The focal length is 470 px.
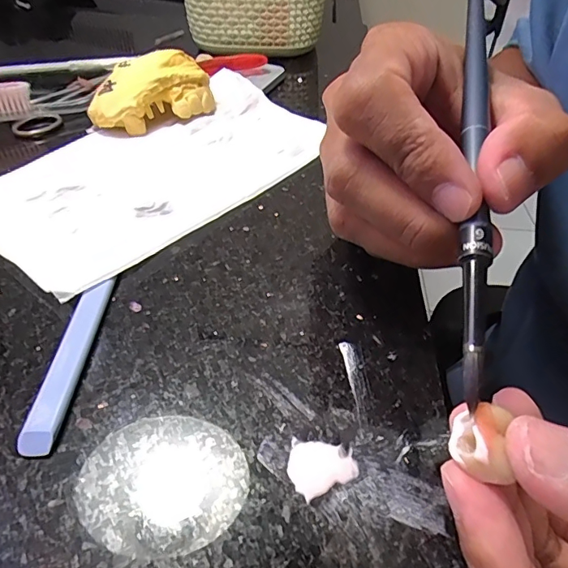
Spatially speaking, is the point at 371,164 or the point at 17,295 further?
the point at 17,295

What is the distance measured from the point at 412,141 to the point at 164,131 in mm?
173

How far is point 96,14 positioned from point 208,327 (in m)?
0.634

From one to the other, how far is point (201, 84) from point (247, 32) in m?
0.125

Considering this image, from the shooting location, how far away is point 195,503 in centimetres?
12.2

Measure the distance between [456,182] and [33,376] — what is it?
0.453 feet

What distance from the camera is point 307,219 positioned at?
21.7 cm

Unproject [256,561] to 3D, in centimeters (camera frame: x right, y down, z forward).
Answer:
(-0.6, 6.6, 11.2)

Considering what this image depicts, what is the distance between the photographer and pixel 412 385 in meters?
0.151

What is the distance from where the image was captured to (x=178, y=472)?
127 mm

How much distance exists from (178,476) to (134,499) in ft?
0.039

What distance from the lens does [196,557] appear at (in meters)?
0.113

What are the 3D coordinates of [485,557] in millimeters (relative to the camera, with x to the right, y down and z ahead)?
(43, 58, 101)

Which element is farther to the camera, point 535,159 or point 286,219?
point 286,219

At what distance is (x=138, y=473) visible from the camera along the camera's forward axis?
0.416 ft

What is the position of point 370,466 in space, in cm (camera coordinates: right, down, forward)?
(2.4, 5.0, 13.0)

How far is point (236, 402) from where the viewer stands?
0.144m

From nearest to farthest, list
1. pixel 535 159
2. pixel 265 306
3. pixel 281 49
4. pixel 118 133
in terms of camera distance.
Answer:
pixel 535 159, pixel 265 306, pixel 118 133, pixel 281 49

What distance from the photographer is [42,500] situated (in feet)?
0.398

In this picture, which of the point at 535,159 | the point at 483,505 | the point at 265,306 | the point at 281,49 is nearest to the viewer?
the point at 483,505

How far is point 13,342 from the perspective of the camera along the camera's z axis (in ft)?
0.522

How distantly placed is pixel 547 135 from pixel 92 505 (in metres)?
0.154

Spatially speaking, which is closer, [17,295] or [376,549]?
[376,549]
